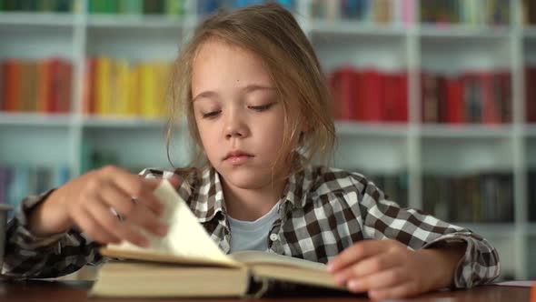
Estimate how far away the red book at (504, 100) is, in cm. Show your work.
Edge pixels: (502, 72), (506, 122)
Actual span ~ 24.3 cm
Apparent span = sqrt((506 - 502)**2 + (122 - 72)**2) = 50 px
Focal length ~ 610 px
Distance from the camera = focal length * actual span / apparent span = 610 * 24.3 / 50 = 296.5 cm
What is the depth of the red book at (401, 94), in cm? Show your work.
Edge pixels: (402, 73), (402, 121)
Actual span ~ 23.4 cm
Apparent span = 121 - 73 = 48 px
Distance from the camera = focal length * actual span / apparent span = 610 * 23.4 / 48 = 297.4 cm
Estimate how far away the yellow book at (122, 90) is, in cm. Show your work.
Edge pixels: (123, 59), (121, 115)
Actual span ~ 26.2 cm
Apparent span = sqrt((123 - 121)**2 + (115 - 59)**2) = 56 px
Distance from the camera = focal length * actual span / apparent span = 610 * 26.2 / 56 = 285.4 cm
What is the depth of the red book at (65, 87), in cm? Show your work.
Edge pixels: (65, 61), (64, 112)
Actual span ~ 23.8 cm
Apparent span = sqrt((65 - 64)**2 + (112 - 61)**2) = 51 px
Distance from the camera = focal length * actual span / apparent span = 610 * 23.8 / 51 = 284.7 cm
